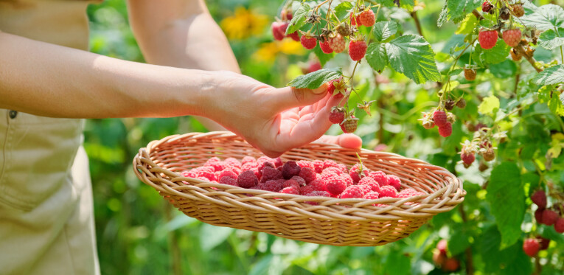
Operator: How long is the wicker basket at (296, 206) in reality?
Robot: about 30.2 centimeters
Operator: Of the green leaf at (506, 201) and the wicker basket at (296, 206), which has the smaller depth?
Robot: the wicker basket
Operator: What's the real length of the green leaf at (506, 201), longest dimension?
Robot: about 8.9 centimeters
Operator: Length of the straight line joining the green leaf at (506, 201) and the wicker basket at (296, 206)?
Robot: about 26.7 centimeters
